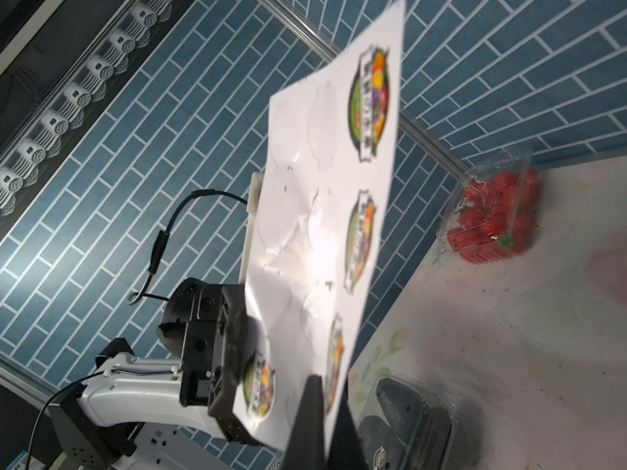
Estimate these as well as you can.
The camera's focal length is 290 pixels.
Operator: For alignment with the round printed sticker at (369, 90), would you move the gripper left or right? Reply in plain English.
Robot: Relative to my fingers, the round printed sticker at (369, 90) is on my right.
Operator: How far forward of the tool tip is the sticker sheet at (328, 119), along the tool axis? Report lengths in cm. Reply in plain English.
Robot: Measured along the approach axis, the fingertips are short of the sticker sheet at (328, 119) by 3.7 centimetres.
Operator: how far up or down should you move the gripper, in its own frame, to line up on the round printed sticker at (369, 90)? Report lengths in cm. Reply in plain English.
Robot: For the arm to point straight at the round printed sticker at (369, 90), its up/down shift in the gripper's frame is 8.2 centimetres up.
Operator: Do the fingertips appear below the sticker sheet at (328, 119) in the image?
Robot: Yes.
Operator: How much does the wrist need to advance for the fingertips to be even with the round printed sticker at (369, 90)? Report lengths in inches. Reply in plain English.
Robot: Moving straight along its axis, the tool tip reaches the level of the round printed sticker at (369, 90) after 0.7 inches.
